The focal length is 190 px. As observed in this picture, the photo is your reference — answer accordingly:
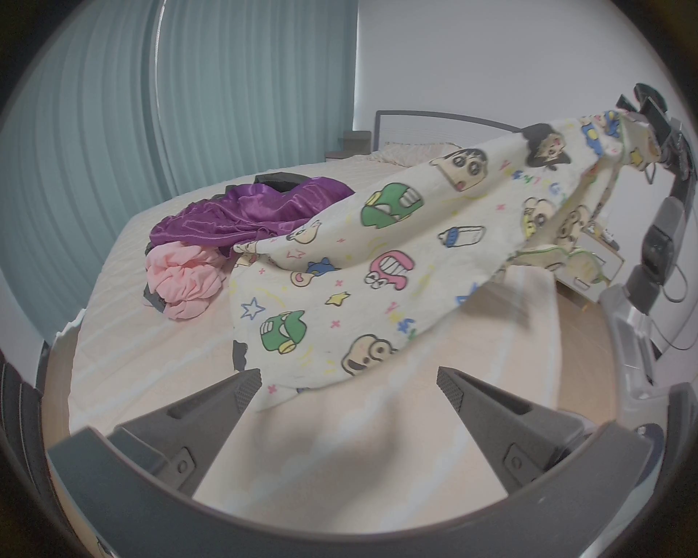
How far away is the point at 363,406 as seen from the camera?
0.448 feet

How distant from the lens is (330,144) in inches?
64.98

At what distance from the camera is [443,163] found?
12.7cm

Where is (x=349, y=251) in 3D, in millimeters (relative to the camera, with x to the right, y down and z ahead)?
(1, -25, 175)

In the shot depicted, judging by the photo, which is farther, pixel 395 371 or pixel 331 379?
pixel 395 371

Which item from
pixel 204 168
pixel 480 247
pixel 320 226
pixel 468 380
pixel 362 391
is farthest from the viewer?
pixel 204 168

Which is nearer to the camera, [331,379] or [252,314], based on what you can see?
[331,379]

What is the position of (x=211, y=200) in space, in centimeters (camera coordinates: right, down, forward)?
(-28.0, -16.2, 31.7)

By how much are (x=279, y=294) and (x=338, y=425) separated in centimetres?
13.5

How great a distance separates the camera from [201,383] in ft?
0.461

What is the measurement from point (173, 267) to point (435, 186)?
0.307 m

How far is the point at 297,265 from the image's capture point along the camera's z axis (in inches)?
7.61

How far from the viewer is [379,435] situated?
0.387ft

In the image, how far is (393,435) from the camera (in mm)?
117

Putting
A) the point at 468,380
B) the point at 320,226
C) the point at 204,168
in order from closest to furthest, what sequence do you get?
the point at 468,380
the point at 320,226
the point at 204,168

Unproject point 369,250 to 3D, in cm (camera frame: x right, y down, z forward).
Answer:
(2.0, -2.6, 17.1)

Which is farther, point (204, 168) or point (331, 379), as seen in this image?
point (204, 168)

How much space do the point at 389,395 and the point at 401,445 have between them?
0.042 meters

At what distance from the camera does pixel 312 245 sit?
0.176 m

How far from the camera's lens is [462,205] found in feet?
0.451

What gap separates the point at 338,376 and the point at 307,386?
0.092ft

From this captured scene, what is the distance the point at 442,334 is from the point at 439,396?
6.9 centimetres

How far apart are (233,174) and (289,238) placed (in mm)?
1406
